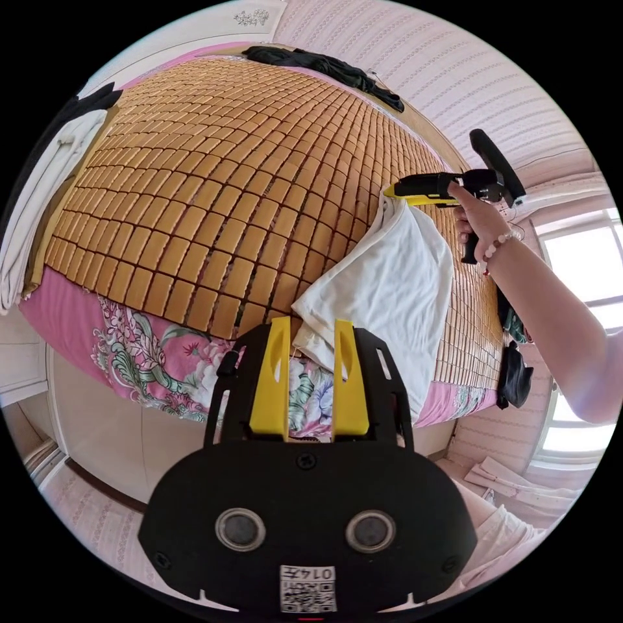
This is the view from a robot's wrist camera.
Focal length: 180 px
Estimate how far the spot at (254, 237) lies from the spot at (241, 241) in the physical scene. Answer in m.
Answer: 0.015 m.
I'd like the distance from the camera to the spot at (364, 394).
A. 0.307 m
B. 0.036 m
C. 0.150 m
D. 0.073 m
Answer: D.
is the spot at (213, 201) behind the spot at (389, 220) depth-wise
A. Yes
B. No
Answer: B.
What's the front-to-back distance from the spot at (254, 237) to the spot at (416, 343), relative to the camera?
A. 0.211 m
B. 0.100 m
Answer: B.
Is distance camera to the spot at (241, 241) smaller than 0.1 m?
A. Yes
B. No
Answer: B.
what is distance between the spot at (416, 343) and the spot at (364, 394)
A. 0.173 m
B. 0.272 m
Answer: B.
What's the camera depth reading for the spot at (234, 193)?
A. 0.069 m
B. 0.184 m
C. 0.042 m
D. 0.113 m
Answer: B.
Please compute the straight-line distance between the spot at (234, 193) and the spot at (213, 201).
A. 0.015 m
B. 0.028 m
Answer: B.
